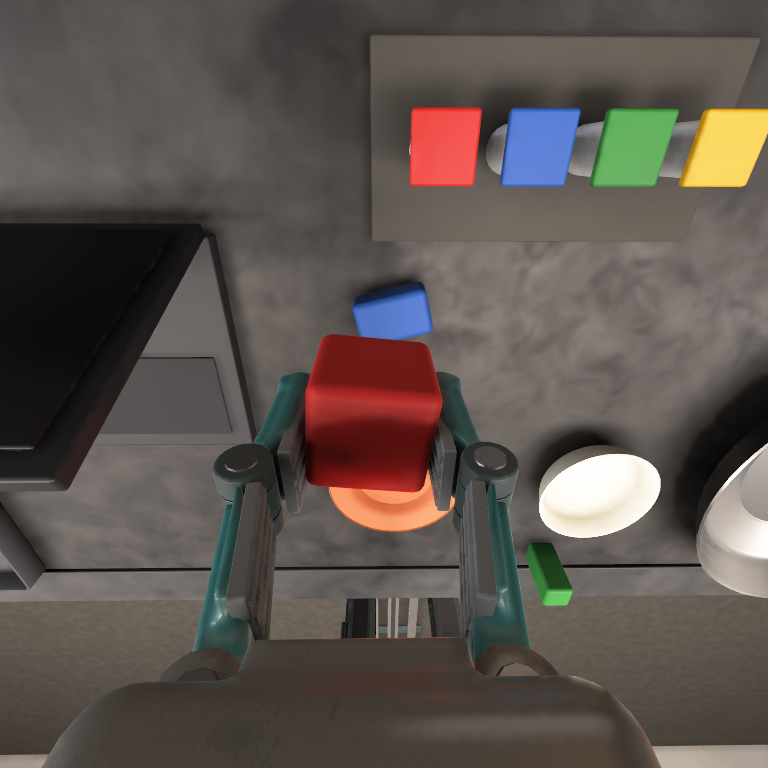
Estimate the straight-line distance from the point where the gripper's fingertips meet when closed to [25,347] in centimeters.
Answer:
16.3

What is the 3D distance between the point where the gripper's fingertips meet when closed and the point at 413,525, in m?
0.303

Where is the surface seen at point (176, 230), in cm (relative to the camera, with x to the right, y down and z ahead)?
(-13.1, -9.7, 24.4)

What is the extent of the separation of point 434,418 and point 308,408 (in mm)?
35

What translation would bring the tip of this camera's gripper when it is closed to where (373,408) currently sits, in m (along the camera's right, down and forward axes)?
(0.002, -0.007, -0.032)

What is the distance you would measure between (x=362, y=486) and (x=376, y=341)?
0.154ft

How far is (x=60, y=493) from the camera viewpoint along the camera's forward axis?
400mm

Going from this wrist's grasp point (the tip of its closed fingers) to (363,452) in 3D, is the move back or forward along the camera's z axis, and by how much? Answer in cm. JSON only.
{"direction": "back", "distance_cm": 2.4}

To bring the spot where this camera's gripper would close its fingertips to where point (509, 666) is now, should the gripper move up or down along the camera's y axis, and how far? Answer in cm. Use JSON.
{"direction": "down", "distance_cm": 3.0}

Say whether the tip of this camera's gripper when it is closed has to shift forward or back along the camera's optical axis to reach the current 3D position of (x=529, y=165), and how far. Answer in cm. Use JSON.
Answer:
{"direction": "forward", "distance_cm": 6.2}

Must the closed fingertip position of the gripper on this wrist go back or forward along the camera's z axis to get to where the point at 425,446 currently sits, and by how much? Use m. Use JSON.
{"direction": "back", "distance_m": 0.024}

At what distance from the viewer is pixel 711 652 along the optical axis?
7.505 ft

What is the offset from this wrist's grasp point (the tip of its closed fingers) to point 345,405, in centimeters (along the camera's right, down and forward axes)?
(-0.5, -0.8, -3.2)

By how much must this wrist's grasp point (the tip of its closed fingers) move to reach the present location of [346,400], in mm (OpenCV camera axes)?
(-5, -9, -33)

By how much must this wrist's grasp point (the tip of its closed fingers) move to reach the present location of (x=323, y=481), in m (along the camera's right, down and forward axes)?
(-0.013, 0.016, -0.018)

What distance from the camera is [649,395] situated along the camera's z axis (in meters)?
0.346

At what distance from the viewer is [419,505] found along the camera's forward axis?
1.308 feet

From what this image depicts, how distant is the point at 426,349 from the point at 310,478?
0.182 ft

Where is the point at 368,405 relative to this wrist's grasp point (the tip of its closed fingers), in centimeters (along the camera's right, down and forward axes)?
(0.1, -0.8, -3.2)

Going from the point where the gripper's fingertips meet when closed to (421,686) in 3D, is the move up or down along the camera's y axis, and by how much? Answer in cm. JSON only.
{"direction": "down", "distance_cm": 2.4}
